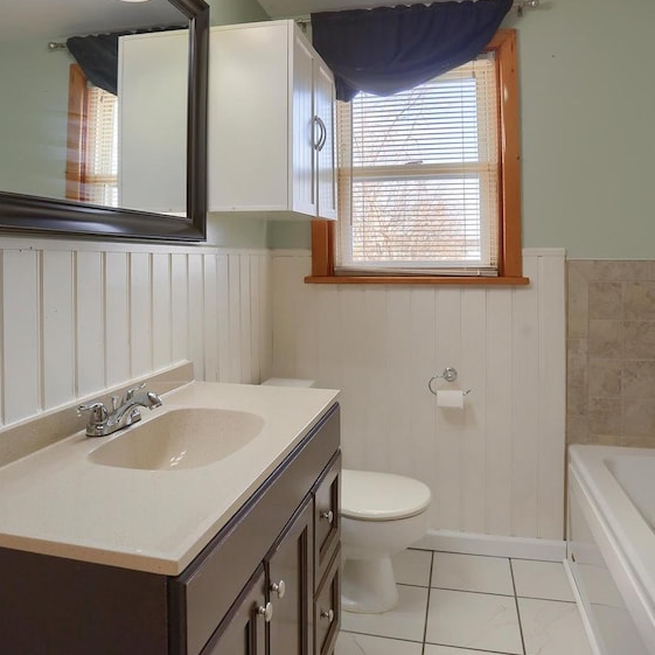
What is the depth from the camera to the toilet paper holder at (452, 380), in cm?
241.4
